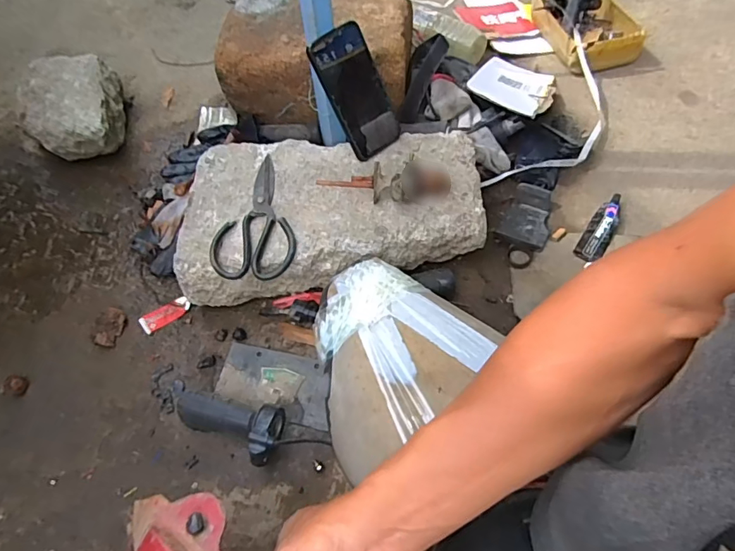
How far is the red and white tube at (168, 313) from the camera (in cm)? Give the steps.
Endpoints: (142, 328), (189, 301)
Physical size ≈ 7.9 cm
Apparent size = √((189 − 142)² + (328 − 301)²) = 54 px
Focal length ≈ 490 px
Depth = focal length × physical size / apparent size = 490 × 7.9 / 54 = 71.7 cm
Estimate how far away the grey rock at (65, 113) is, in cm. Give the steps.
Endpoints: (17, 105), (124, 106)
Physical size ≈ 18.5 cm
Apparent size = √((124 − 17)² + (106 − 105)²) = 107 px
Depth = focal length × physical size / apparent size = 490 × 18.5 / 107 = 84.7 cm
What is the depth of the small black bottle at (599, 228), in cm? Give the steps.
Endpoints: (620, 194), (582, 260)
Physical size ≈ 11.1 cm
Apparent size = √((620 − 582)² + (260 − 194)²) = 76 px
Depth = focal length × physical size / apparent size = 490 × 11.1 / 76 = 71.6 cm
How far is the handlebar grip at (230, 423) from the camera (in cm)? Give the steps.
Endpoints: (176, 410), (283, 430)
Physical size ≈ 13.1 cm
Apparent size = √((283 − 176)² + (430 − 410)²) = 109 px
Depth = focal length × physical size / apparent size = 490 × 13.1 / 109 = 58.9 cm
